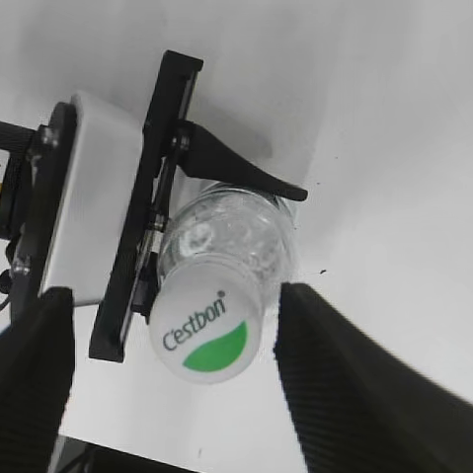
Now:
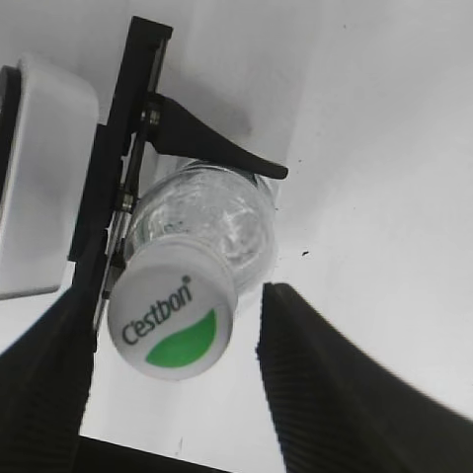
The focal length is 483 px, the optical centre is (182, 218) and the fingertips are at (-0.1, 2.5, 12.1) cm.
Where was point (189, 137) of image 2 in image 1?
[217, 162]
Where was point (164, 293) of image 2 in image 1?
[201, 306]
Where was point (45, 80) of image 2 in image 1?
[99, 116]
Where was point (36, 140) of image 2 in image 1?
[88, 169]
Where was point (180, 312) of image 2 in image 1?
[215, 322]
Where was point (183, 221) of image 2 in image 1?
[212, 240]
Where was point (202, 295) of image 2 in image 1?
[235, 308]
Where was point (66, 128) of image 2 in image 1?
[115, 158]
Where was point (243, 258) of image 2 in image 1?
[265, 272]
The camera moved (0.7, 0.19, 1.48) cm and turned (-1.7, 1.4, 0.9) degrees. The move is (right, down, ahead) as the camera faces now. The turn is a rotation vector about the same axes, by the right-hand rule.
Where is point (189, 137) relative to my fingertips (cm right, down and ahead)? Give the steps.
Same point in image 1: (217, 162)
Lens distortion: small
Corrected for the turn = (217, 162) rotated by (1.7, -1.4, -0.9) degrees = (204, 147)
Parallax in x = 204 - 189 = 15 px
Pixels from centre = 204 - 182 = 22 px
Depth = (focal length × move right - pixels from centre × move ahead) / parallax = (483 × 0.7 - 22 × 1.48) / 15 = (338.1 - 32.56) / 15 = 305.54 / 15 = 20.4 cm
Right of the camera = (x - centre x) × depth / focal length = (189 - 182) × 20.4 / 483 = 0.3 cm
Down from the camera = (y - centre y) × depth / focal length = (137 - 218) × 20.4 / 483 = -3.4 cm
Offset = (right, down, depth) - fingertips = (0.3, -3.4, 20.4) - (-0.1, 2.5, 12.1) = (0.4, -5.9, 8.3) cm
Between the fingers? no
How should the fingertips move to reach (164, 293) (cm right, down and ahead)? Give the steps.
Same point in image 1: (201, 306)
Lens distortion: small
Corrected for the turn = (201, 306) rotated by (1.7, -1.4, -0.9) degrees = (190, 291)
Parallax in x = 190 - 164 = 26 px
Pixels from centre = 190 - 182 = 8 px
Depth = (focal length × move right - pixels from centre × move ahead) / parallax = (483 × 0.7 - 8 × 1.48) / 26 = (338.1 - 11.84) / 26 = 326.26 / 26 = 12.5 cm
Right of the camera = (x - centre x) × depth / focal length = (164 - 182) × 12.5 / 483 = -0.5 cm
Down from the camera = (y - centre y) × depth / focal length = (293 - 218) × 12.5 / 483 = 1.9 cm
Offset = (right, down, depth) - fingertips = (-0.5, 1.9, 12.5) - (-0.1, 2.5, 12.1) = (-0.4, -0.6, 0.4) cm
Between the fingers? maybe
